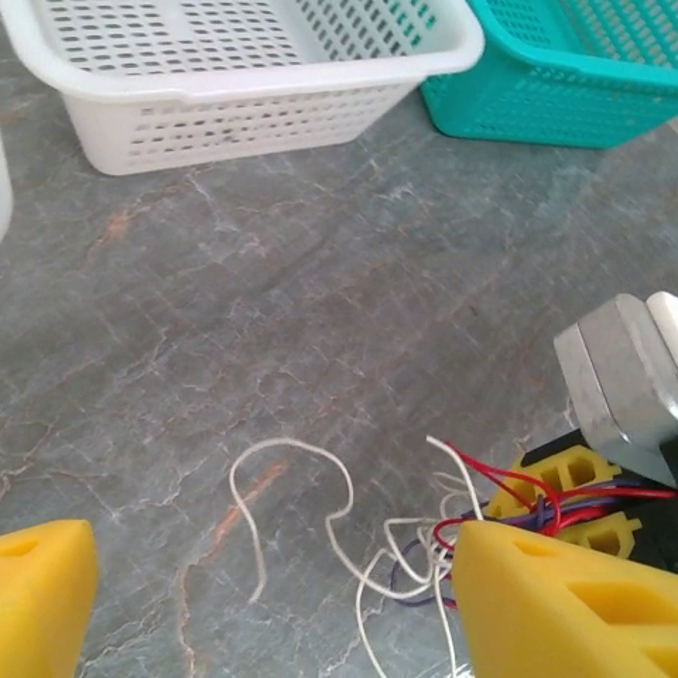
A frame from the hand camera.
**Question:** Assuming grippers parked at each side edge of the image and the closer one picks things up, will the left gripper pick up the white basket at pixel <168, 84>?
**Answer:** yes

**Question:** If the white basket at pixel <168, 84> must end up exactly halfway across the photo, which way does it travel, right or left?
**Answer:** right

